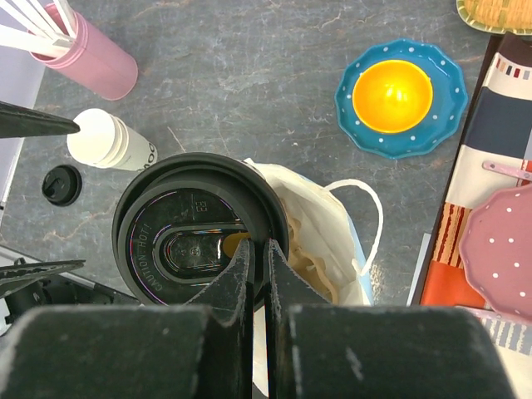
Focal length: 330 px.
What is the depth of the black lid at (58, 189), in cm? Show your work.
Actual size ≈ 8.7 cm
Edges: (48, 200), (77, 170)
Size in the image = √((77 - 48)² + (200 - 170)²) = 42 px
Distance from the camera = focal length · actual size / size in the image = 330 · 8.7 / 42 = 68.4 cm
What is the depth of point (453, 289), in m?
0.48
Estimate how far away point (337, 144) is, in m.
0.56
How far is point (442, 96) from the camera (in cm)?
51.3
